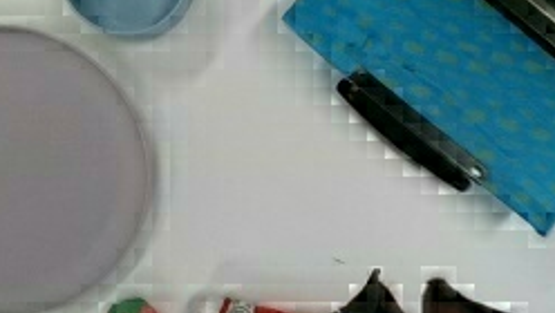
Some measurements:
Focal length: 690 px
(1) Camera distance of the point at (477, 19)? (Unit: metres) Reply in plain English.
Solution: Roughly 0.594 m.
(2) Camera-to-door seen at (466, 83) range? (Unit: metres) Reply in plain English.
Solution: Somewhere near 0.590 m.
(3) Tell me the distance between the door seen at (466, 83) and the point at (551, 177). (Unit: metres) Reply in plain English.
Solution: Estimated: 0.107 m.
